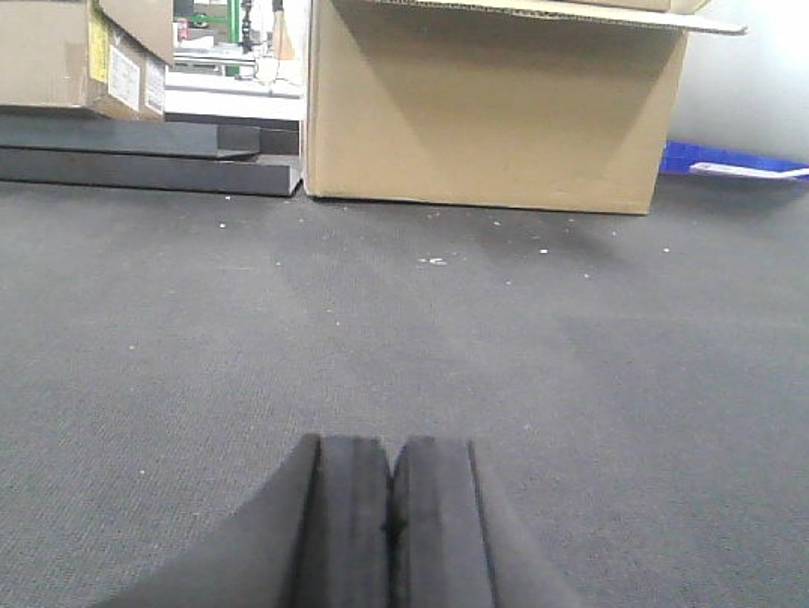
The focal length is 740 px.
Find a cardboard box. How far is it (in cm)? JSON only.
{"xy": [492, 103], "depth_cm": 89.3}
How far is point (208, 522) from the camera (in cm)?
32.4
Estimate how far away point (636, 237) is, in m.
0.866
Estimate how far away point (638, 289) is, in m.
0.682
